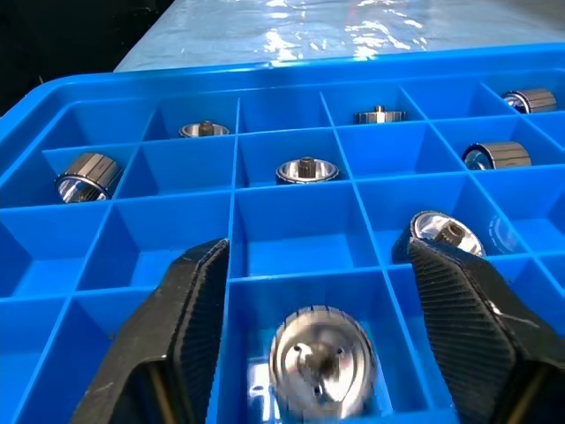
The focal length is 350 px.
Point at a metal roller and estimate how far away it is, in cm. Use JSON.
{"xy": [322, 363], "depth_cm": 11.1}
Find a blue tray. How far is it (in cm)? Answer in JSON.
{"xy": [290, 238], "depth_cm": 17.8}
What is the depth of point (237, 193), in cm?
15.7
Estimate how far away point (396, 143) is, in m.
0.197
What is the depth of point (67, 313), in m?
0.115
